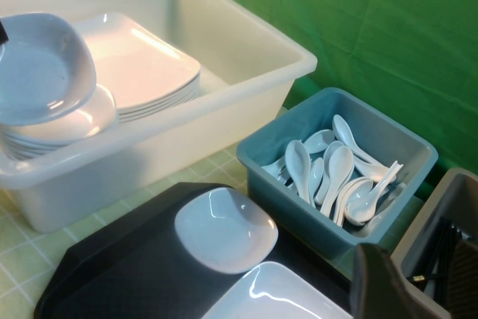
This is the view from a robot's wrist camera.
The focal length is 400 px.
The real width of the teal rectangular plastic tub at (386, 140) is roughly 0.215 meters.
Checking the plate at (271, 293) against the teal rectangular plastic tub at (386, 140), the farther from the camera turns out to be the teal rectangular plastic tub.
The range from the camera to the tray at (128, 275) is 0.472 meters.
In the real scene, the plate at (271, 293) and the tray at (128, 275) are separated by 0.170 meters, point to point.
